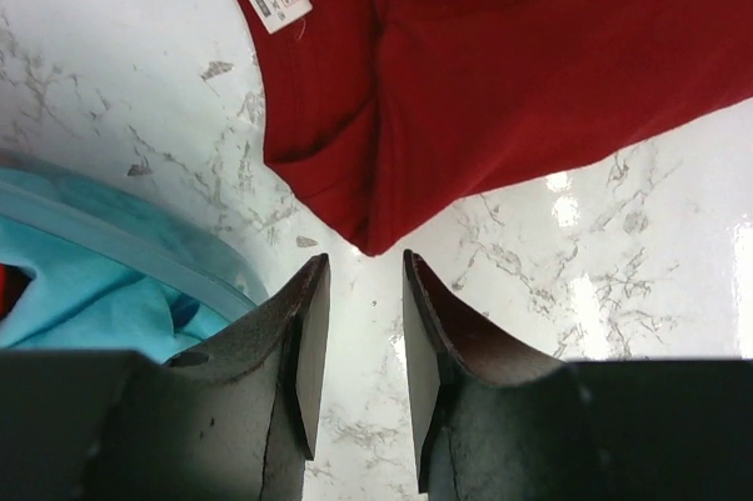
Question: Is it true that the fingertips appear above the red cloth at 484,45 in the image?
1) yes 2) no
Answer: 2

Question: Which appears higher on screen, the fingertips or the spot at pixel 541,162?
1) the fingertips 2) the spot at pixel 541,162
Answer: 2

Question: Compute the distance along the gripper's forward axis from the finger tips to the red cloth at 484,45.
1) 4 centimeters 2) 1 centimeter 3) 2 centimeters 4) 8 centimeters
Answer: 4

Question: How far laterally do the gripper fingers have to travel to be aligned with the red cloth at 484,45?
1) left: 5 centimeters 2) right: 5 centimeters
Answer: 2

